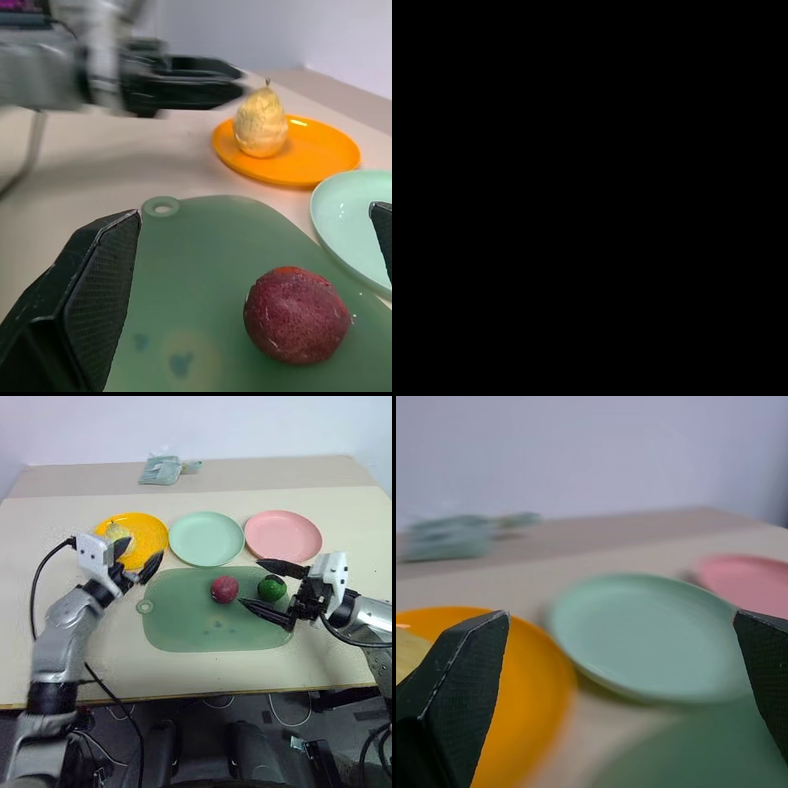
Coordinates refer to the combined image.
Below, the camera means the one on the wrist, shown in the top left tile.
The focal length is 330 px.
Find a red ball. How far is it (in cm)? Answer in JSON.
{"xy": [296, 315], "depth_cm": 19.0}
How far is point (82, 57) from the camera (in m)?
0.25
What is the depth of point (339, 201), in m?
0.36
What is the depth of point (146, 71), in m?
0.26
